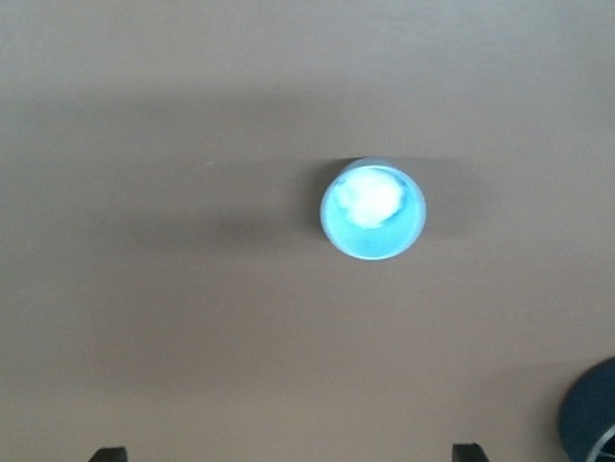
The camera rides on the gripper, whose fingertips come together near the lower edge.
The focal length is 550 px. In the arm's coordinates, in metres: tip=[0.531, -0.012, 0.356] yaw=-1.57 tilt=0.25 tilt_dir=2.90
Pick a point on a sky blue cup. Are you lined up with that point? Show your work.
Sky blue cup: pixel (384, 242)
Spot straight below the gripper: (335, 184)
Offset right in the image ≈ 0.042 m
Offset up in the image ≈ -0.047 m
Image right, in the arm's axes = (cos(yaw), sin(yaw)) = (cos(-1.57), sin(-1.57)) = (0.001, -1.000)
Image up, in the arm's axes = (-sin(yaw), cos(yaw)) = (1.000, 0.001)
Move = offset right * image right + offset up * image up = 0.042 * (0.001, -1.000) + (-0.047) * (1.000, 0.001) = (-0.047, -0.042) m
New position = tip + move = (0.531, -0.012) + (-0.047, -0.042) = (0.484, -0.054) m
Length of the move = sqrt((-0.047)^2 + (-0.042)^2) = 0.063 m
Lined up (within 0.02 m)? 0.063 >= 0.02, so no
